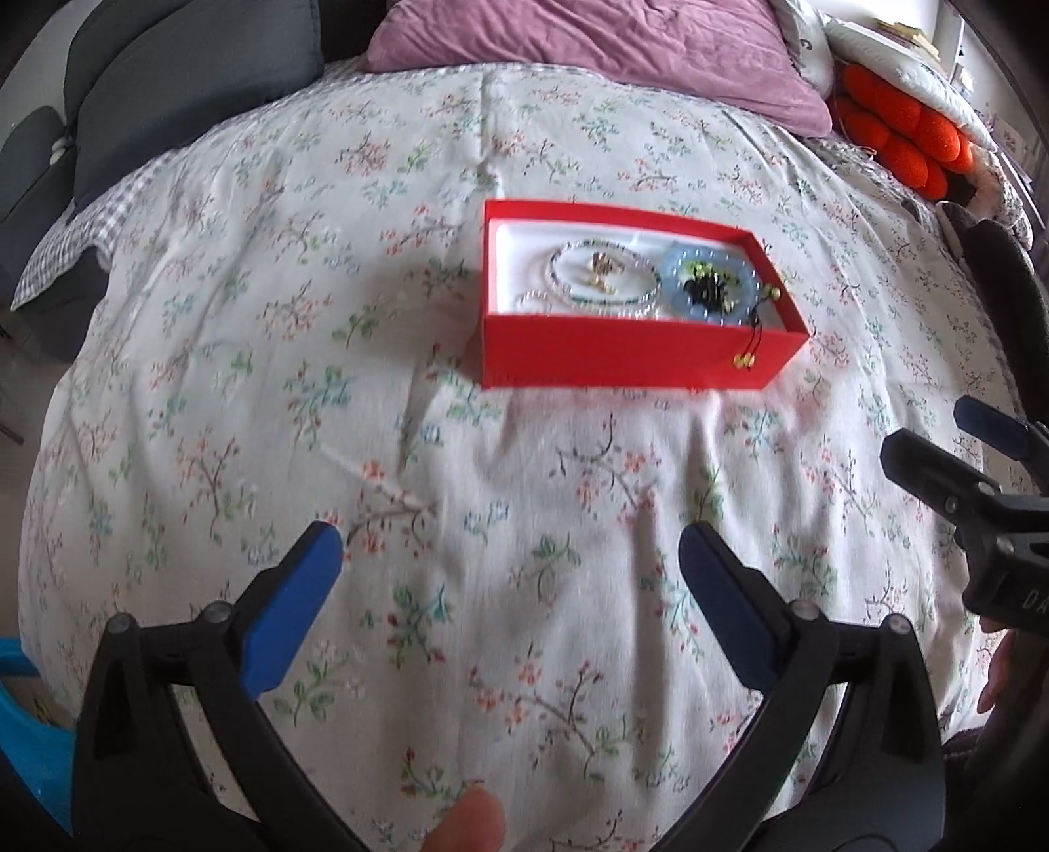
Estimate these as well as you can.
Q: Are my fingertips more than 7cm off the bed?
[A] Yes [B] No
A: B
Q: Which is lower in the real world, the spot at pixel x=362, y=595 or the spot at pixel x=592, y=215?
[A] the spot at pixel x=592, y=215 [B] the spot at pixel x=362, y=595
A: B
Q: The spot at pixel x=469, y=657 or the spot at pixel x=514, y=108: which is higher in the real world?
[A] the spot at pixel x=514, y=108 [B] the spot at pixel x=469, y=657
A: A
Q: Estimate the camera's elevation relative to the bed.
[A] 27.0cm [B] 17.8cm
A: B
